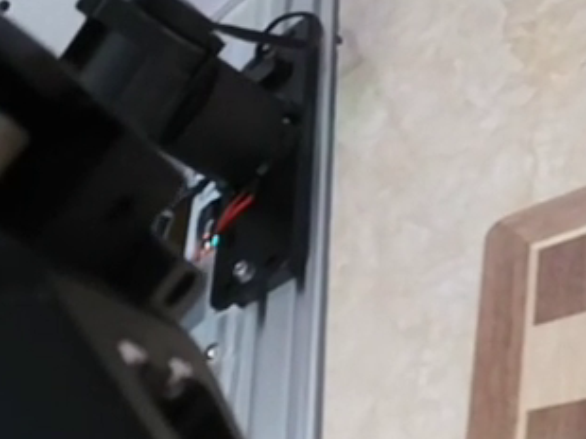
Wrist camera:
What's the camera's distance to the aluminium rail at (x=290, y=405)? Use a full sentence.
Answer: Along the camera's viewing axis, the aluminium rail at (x=290, y=405) is 44.4 cm out.
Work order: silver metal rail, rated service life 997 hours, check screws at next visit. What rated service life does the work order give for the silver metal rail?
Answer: 997 hours
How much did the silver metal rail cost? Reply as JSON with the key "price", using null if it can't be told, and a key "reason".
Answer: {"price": null, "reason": "The photo does not show what the rail cost."}
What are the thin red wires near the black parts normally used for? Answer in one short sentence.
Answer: Wires like these normally carry electrical power or signals.
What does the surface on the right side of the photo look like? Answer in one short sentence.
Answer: It is a pale beige surface with a mottled, marble-like look.
